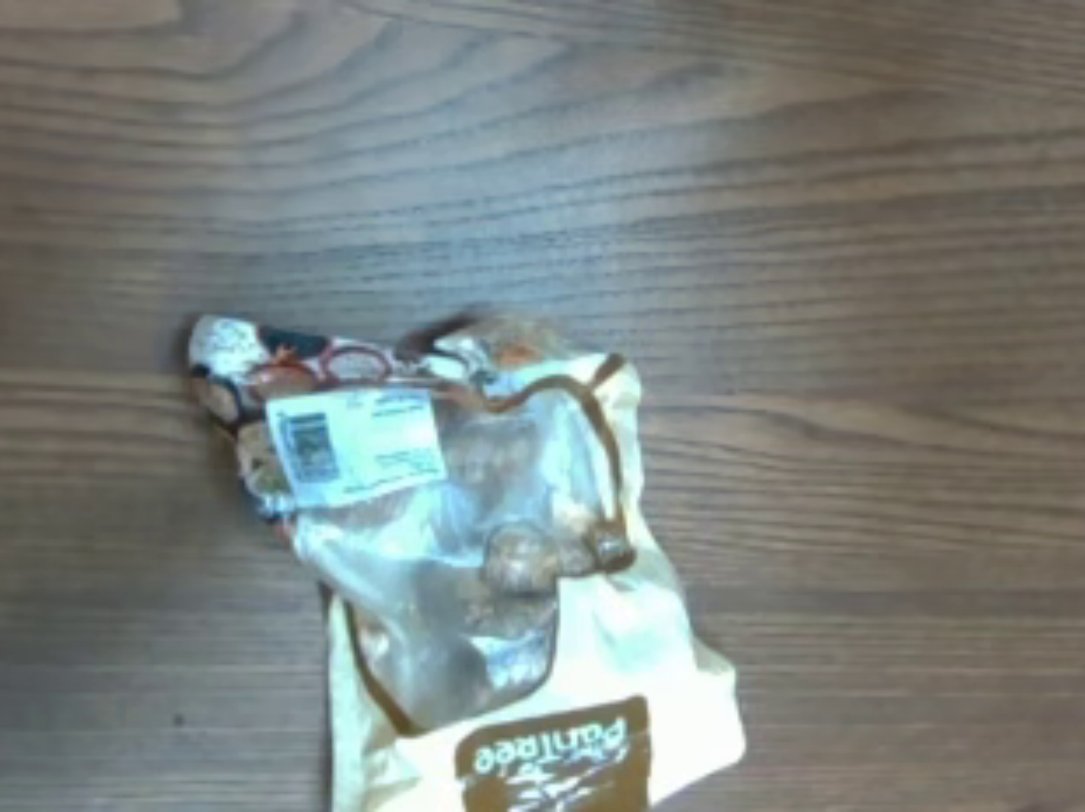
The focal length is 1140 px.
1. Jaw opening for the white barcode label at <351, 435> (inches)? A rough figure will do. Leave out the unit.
2
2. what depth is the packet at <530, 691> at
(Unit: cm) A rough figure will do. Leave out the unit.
37
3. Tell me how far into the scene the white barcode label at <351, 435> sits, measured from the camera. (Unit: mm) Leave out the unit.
346
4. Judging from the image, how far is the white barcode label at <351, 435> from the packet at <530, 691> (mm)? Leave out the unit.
102
